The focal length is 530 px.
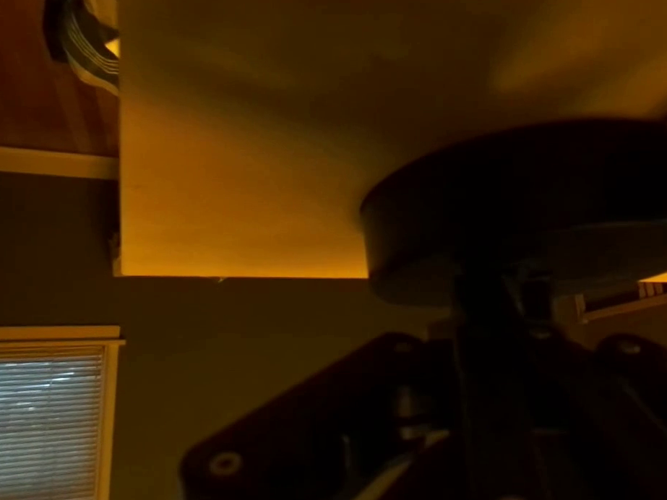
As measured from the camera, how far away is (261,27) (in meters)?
0.106

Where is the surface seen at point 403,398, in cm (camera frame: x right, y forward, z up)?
(1.6, 11.9, -3.4)

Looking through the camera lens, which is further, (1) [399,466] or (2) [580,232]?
(2) [580,232]

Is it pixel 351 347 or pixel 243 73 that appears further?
pixel 351 347

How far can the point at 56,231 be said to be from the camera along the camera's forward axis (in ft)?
6.905

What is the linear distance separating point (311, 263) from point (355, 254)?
1.03 inches

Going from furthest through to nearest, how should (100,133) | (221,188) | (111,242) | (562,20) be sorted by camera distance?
(111,242), (100,133), (221,188), (562,20)

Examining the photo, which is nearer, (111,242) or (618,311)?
(111,242)

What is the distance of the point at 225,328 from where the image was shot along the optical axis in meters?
2.258

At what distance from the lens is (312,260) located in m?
0.279

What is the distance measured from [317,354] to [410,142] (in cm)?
227.0

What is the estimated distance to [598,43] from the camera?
0.365 ft

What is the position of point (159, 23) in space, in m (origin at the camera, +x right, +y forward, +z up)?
(-0.033, 0.105, 0.043)

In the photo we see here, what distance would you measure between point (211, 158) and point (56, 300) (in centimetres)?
216.8

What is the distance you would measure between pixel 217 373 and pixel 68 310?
60.8cm

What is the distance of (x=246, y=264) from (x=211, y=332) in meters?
2.038

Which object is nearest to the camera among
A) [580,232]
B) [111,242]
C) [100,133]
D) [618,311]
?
[580,232]

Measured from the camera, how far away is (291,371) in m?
2.324

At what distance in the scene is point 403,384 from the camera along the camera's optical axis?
0.114m

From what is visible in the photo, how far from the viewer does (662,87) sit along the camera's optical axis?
0.127 metres

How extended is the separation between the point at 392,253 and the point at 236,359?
2.172 metres

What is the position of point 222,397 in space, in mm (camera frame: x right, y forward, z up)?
(-450, 2216, -604)

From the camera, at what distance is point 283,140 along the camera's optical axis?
15.1 centimetres
